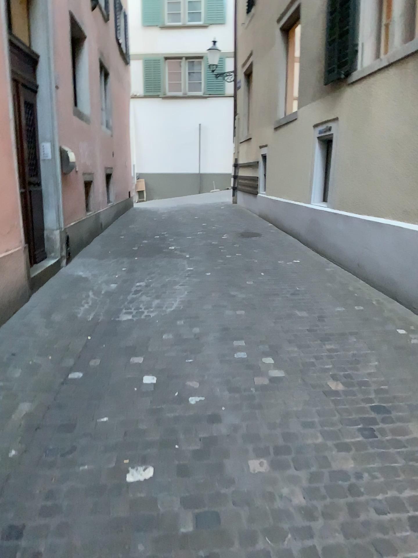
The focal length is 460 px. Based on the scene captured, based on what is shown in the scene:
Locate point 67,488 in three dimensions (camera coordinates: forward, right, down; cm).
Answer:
(206, -62, 96)

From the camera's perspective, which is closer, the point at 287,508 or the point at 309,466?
the point at 287,508

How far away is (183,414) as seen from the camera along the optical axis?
8.66ft

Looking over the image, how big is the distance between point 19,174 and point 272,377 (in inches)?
115

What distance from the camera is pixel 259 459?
88.0 inches

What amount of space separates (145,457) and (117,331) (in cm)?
173

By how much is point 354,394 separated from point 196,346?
4.11ft

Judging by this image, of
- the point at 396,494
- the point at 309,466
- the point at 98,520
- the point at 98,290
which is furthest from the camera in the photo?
the point at 98,290

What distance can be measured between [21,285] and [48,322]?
17.8 inches

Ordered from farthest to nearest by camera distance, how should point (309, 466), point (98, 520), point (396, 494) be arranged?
point (309, 466) → point (396, 494) → point (98, 520)

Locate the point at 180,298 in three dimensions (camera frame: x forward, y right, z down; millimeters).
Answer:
(4715, -280, 262)

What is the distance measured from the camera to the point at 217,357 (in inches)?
133

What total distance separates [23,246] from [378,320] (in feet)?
10.7

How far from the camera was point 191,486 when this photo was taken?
206cm

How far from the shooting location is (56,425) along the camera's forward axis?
2.54 meters

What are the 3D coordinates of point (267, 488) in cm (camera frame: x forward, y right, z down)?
(205, 26, 95)

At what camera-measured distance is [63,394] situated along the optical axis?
2854 millimetres

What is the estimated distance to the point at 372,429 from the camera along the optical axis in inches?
96.7

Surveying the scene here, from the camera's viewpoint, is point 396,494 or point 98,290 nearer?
point 396,494

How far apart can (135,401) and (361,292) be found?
3051mm

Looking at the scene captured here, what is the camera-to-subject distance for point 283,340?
364cm

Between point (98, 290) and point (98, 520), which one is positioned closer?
point (98, 520)

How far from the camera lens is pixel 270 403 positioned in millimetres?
2738
